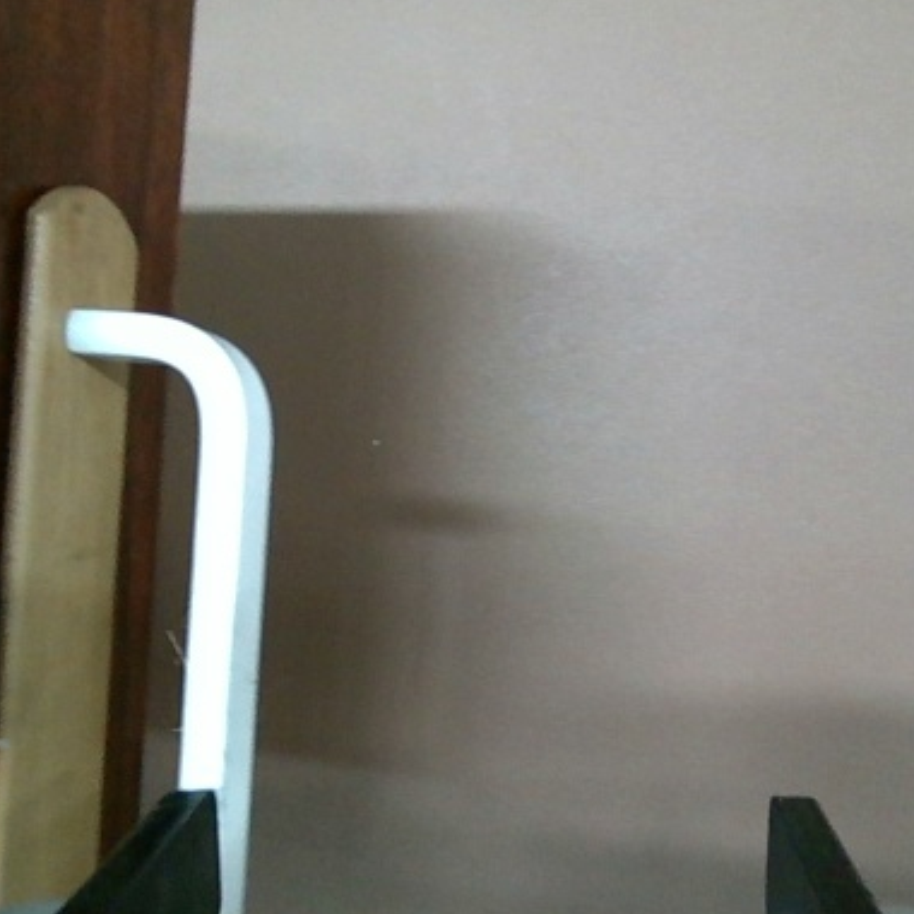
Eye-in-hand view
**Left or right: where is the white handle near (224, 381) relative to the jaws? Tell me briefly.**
Relative to my fingers, the white handle near (224, 381) is on my left.

